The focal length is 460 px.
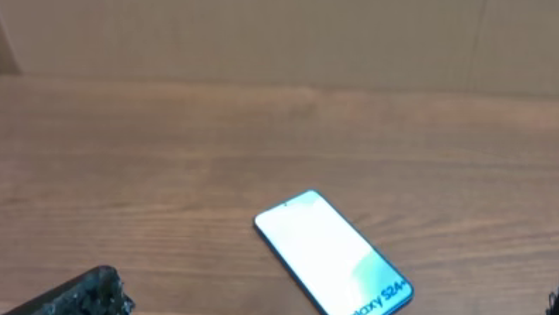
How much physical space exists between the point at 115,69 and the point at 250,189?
337mm

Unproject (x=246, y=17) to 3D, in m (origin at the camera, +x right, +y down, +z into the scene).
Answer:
(-0.043, -0.191, 0.628)

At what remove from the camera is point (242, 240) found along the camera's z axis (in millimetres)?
452

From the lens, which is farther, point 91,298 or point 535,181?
point 535,181

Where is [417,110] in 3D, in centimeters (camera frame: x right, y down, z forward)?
(19.0, -6.4, 61.0)

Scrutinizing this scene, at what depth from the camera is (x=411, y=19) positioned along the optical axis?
590 millimetres

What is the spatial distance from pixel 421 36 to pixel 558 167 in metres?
0.246

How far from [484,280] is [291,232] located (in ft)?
0.597

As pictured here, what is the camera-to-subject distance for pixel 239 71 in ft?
2.232

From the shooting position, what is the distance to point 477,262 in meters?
0.408

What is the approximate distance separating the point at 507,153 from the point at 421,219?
16.7cm

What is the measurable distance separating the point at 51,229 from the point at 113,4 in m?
0.322

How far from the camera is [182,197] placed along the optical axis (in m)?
0.507

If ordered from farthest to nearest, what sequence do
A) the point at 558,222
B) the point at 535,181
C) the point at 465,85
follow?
the point at 465,85 → the point at 535,181 → the point at 558,222

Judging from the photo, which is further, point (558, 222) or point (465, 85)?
point (465, 85)

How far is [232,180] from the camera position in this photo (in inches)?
20.55

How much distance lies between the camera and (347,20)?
0.607m

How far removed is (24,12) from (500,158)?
66.6 cm

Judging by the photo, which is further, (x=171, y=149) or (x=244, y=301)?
(x=171, y=149)

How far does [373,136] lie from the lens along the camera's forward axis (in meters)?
0.569

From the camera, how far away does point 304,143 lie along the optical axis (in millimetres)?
568

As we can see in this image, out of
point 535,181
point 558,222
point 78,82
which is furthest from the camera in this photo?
point 78,82

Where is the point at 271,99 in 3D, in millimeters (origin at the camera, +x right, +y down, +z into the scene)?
(-9, -82, 649)
